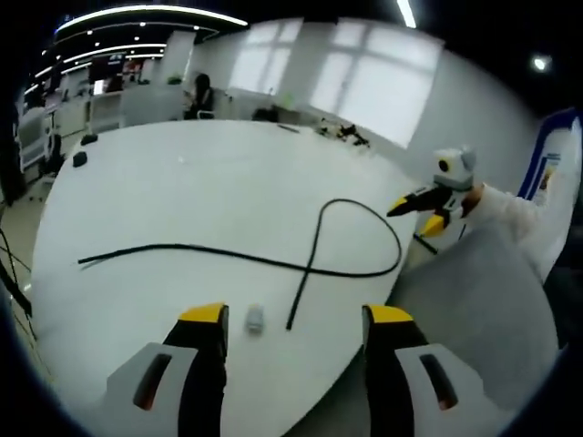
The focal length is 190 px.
the point at (191, 106) camera distance (metres):
2.0
greater camera distance (the point at (283, 221), the point at (404, 242)):
point at (404, 242)
sensor-to-point at (340, 130) distance (metres):
1.6
the point at (192, 176) z distance from camera (metres):
0.4
